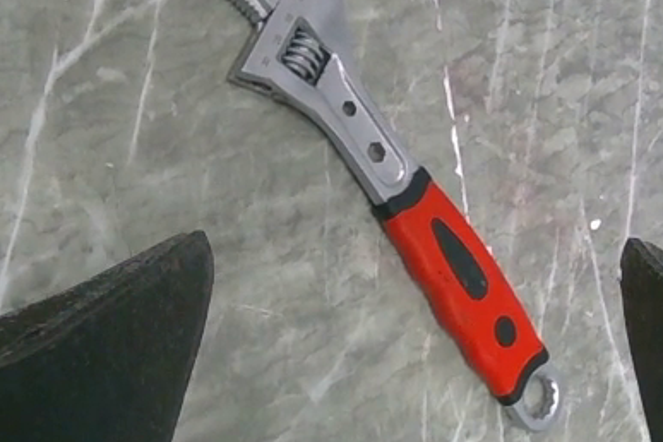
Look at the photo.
Question: Quick one: the red handle narrower than 5 centimeters? Yes or no?
Answer: Yes.

Question: In this wrist photo, which way must the red handle be shifted sideways to sit at the horizontal centre?
Answer: Left.

